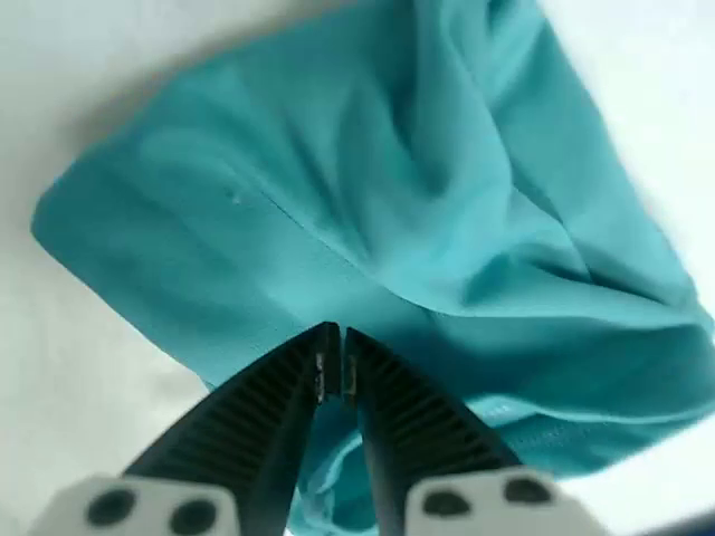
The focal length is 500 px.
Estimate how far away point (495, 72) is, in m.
0.142
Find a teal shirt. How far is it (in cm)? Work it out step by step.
Location: (369, 190)
Edges: (200, 378), (615, 150)
Apparent size = √((615 - 200)² + (378 - 150)²) = 474 px
True size ≈ 14.7 cm
Distance from the camera = focal length × true size / apparent size = 500 × 14.7 / 474 = 15.5 cm
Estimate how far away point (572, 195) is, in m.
0.152
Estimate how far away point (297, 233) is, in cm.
15.6
